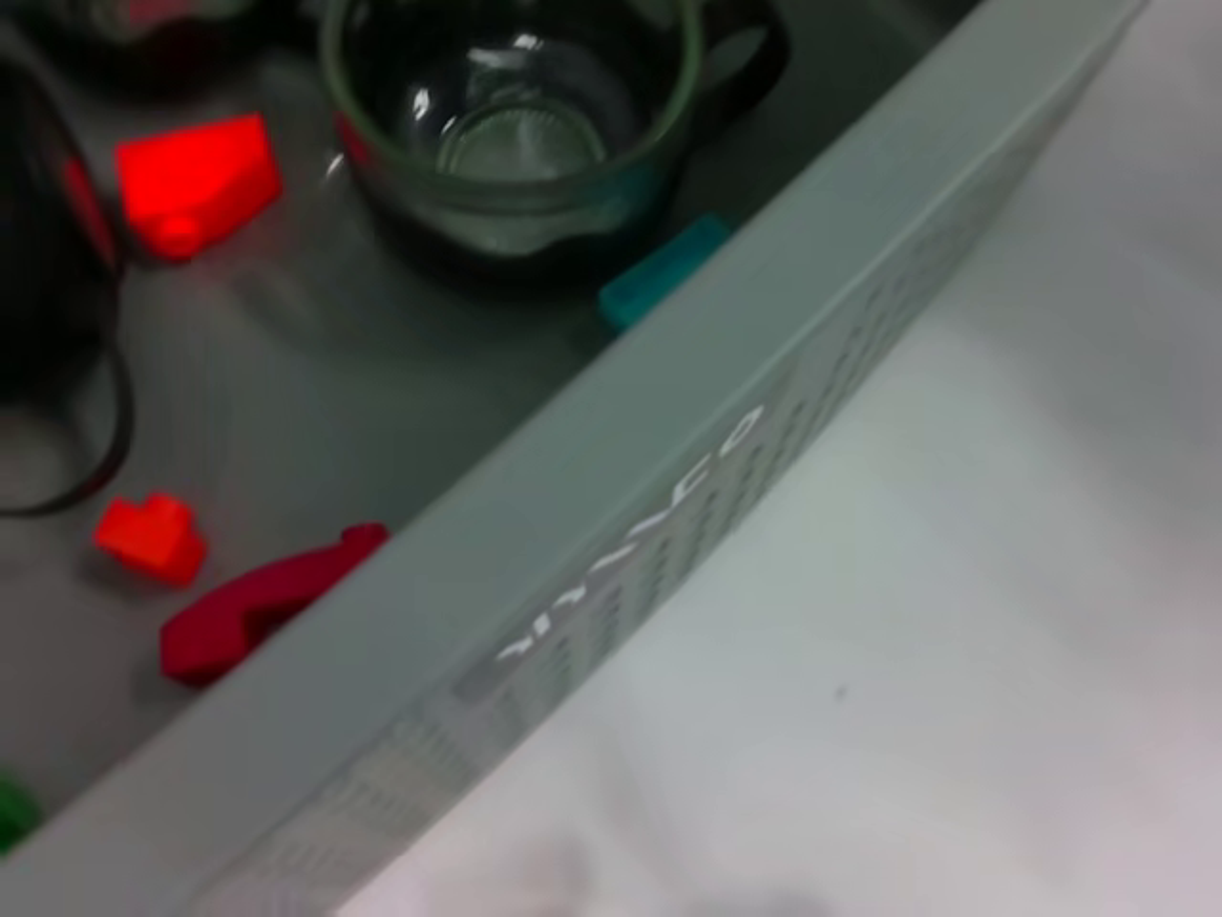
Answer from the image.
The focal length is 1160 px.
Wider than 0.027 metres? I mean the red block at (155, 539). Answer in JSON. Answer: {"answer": false}
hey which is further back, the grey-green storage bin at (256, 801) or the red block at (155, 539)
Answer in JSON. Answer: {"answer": "red block"}
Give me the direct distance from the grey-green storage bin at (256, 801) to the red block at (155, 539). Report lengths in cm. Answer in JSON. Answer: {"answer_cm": 15.8}
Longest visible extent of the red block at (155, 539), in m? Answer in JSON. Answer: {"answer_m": 0.021}
